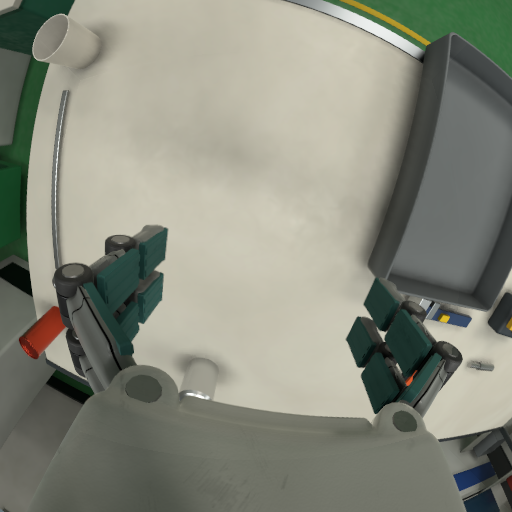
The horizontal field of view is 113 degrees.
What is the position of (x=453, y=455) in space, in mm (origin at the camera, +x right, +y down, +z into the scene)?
(1408, 1422, 1069)

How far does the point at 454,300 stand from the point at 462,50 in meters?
0.431

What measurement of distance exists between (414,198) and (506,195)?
0.300 m

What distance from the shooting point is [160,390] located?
0.151ft

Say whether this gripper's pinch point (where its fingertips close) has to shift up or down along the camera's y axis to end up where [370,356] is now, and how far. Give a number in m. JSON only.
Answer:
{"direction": "down", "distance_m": 0.038}

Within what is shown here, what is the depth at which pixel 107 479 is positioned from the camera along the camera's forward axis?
0.024 meters

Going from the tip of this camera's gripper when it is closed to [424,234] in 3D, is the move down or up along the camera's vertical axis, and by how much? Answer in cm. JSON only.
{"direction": "up", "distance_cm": 5.7}

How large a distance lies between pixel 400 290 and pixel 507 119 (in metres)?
0.423

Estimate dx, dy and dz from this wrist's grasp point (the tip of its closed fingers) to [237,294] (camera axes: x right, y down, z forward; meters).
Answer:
(-0.038, 0.048, 0.302)

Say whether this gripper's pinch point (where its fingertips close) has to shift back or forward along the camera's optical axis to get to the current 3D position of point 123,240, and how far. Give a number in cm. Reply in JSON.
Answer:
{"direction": "back", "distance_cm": 4.3}

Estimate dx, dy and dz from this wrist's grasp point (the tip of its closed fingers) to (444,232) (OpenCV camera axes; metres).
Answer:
(0.335, -0.062, 0.235)

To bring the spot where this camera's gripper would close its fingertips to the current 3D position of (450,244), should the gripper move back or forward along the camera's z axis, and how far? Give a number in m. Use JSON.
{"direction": "forward", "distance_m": 0.243}

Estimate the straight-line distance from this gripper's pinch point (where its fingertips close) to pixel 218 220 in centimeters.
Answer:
27.1

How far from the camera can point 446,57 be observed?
215 mm

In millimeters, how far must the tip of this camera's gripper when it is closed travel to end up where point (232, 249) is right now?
275

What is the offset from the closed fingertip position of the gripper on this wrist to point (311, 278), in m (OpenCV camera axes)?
(0.088, 0.019, 0.285)

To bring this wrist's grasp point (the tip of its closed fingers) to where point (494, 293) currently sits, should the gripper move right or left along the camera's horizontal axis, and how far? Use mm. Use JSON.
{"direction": "right", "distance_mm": 474}

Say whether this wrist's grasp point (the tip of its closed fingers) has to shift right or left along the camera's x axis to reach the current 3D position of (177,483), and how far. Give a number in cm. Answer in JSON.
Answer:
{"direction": "left", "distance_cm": 1.8}

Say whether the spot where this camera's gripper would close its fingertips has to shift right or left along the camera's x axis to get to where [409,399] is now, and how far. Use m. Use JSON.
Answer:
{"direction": "right", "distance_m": 0.041}

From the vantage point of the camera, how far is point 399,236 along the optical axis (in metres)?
0.328
